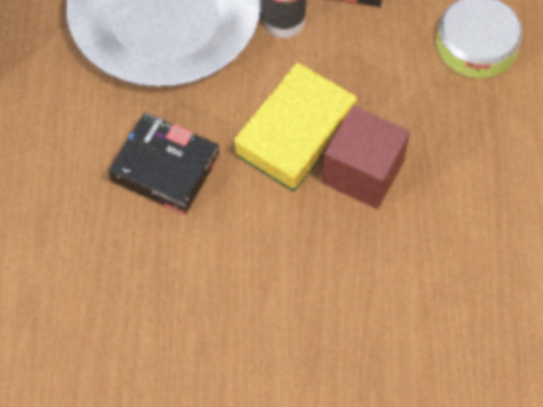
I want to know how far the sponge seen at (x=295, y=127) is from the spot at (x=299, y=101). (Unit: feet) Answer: 0.1ft
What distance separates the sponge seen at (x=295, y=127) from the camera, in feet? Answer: 4.4ft
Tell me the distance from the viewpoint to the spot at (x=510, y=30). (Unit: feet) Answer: 4.6ft
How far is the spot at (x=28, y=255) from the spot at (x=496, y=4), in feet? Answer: 1.8ft
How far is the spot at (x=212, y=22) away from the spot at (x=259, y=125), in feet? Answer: 0.5ft
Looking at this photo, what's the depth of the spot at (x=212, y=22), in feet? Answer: 4.7ft
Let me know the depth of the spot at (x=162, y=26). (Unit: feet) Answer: 4.7ft
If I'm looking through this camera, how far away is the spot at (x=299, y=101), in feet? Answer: 4.5ft
